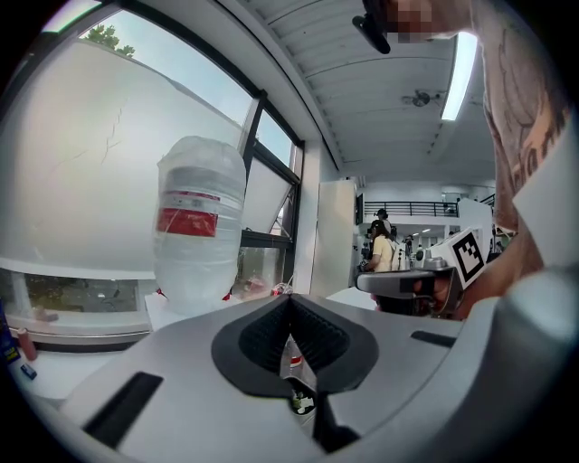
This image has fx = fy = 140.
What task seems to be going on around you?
Someone seems to be using hand-held grippers to handle things near a window.
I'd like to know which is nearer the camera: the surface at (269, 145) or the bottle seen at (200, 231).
the bottle seen at (200, 231)
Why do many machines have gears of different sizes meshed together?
Gears of different sizes change the speed and turning force passed from one shaft to another.
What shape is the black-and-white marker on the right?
Square
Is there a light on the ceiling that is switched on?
Yes, a long bright one.
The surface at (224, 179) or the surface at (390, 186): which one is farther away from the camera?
the surface at (390, 186)
